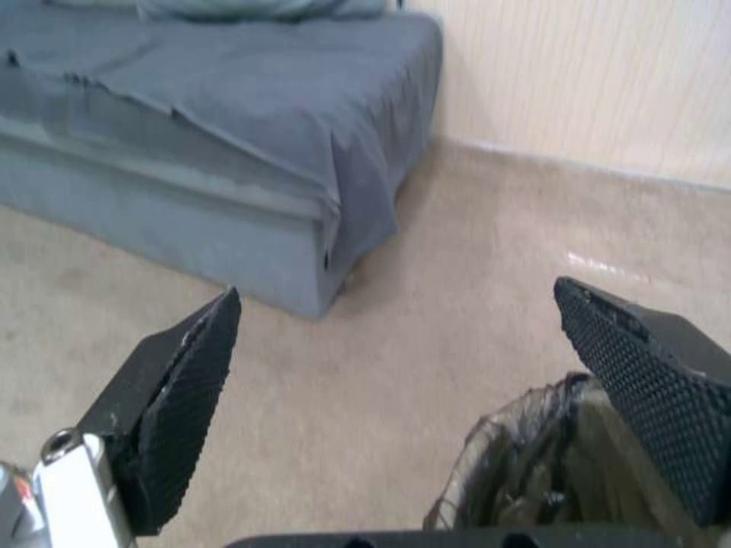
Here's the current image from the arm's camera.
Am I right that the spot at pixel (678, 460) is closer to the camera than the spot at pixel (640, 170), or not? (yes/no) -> Yes.
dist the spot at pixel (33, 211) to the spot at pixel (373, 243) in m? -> 0.896
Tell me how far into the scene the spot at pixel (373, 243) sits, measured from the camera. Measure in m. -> 0.622
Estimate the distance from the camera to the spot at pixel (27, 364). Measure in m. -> 0.611
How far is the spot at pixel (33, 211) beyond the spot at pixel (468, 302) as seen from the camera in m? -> 0.187
